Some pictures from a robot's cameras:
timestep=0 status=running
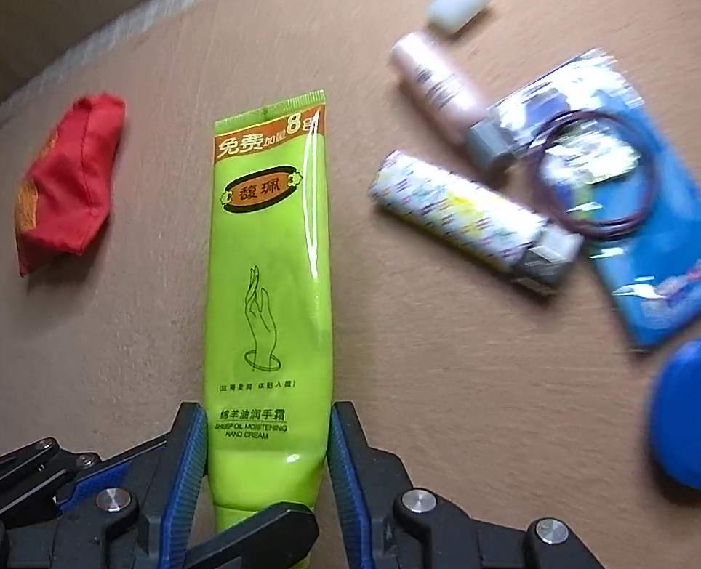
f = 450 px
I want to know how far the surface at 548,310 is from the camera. 15.3 centimeters
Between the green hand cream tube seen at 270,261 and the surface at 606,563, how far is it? 16.2 centimeters
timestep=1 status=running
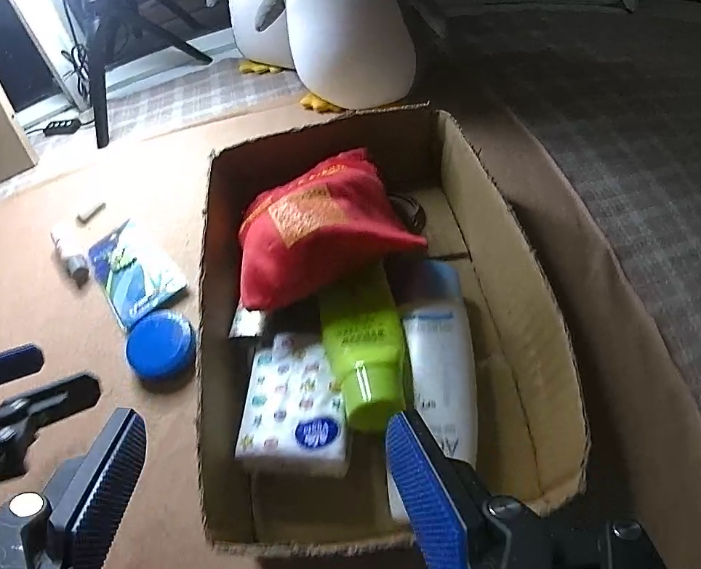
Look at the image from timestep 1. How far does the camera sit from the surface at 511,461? 21.9 centimeters
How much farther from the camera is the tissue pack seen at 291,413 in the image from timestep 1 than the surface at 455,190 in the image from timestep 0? 4.8 centimeters
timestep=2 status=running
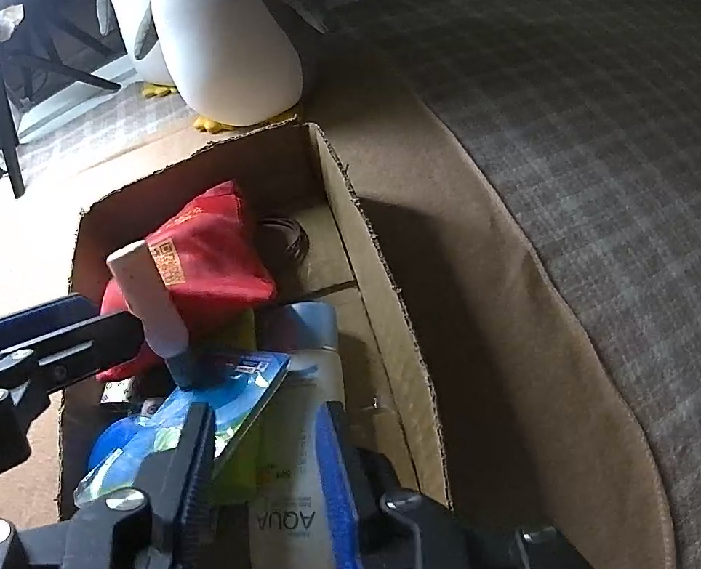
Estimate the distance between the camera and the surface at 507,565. 6.6 centimeters
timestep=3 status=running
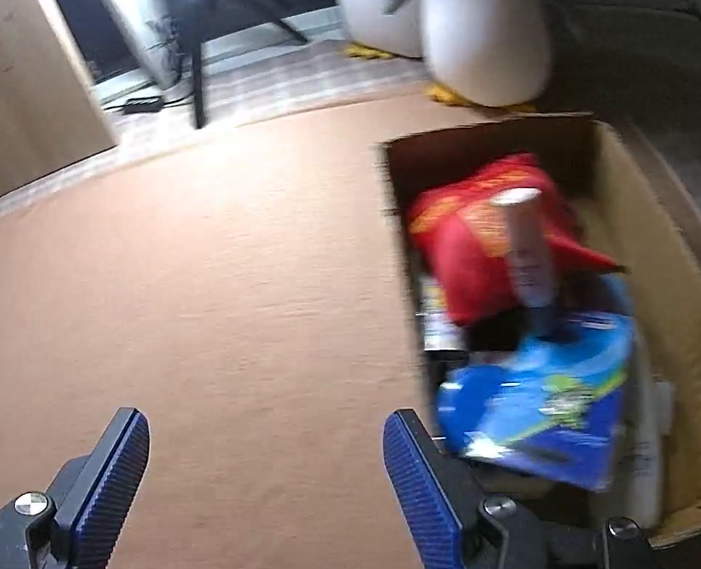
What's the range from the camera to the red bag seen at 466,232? 23.3 centimeters
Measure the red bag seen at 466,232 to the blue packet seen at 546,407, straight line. 9.9 centimeters
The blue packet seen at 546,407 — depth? 17.6 centimeters
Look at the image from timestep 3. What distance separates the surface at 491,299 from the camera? 22.0 centimeters
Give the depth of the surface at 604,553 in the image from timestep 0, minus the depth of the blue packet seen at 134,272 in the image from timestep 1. -20.3 centimeters
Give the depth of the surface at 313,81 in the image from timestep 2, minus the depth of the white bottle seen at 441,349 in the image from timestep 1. 13.7 centimeters
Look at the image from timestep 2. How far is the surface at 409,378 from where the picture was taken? 19.6 centimeters
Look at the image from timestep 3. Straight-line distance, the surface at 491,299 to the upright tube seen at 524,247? 3.3 centimeters
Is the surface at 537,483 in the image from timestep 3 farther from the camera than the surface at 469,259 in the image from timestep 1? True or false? false
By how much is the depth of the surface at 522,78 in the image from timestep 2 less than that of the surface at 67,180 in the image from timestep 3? 8.5 centimeters
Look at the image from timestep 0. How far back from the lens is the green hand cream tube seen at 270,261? 13.4 centimeters
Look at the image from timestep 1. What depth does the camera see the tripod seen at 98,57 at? 41.0 centimeters
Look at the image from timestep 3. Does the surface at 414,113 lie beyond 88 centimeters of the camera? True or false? false
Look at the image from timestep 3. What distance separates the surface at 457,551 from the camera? 6.9 centimeters
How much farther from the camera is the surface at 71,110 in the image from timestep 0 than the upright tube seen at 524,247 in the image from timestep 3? 4.5 centimeters
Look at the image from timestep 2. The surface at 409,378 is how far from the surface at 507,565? 13.0 centimeters
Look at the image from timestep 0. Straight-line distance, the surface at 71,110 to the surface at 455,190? 25.3 centimeters
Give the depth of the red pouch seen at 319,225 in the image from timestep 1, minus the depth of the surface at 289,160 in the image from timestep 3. -15.4 centimeters
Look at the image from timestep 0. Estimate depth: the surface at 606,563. 12.0 centimeters
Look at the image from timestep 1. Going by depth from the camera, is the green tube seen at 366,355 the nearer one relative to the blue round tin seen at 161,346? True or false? true
